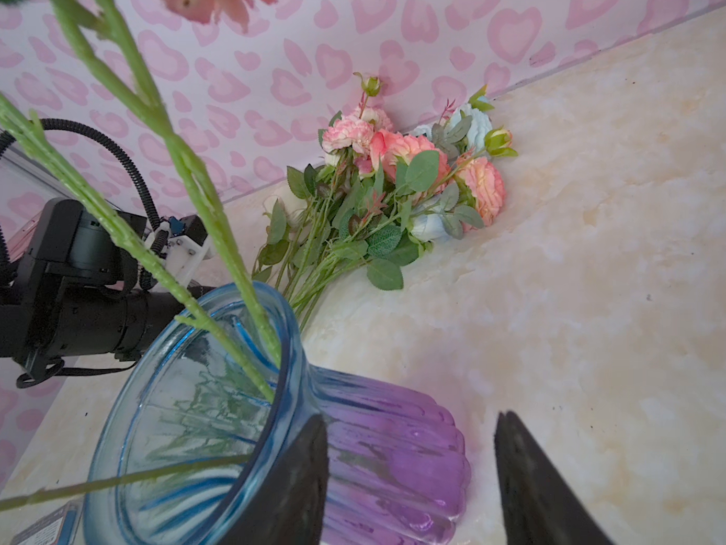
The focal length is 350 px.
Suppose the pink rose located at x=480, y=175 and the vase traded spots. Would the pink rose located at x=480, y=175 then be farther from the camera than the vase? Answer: No.
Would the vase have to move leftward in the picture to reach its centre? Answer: No.
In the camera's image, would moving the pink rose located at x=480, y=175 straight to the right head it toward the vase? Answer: No.
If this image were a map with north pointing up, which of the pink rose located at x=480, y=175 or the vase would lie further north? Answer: The pink rose.
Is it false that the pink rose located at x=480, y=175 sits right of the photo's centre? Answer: No.
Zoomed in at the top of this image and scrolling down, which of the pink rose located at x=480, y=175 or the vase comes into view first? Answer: The pink rose.
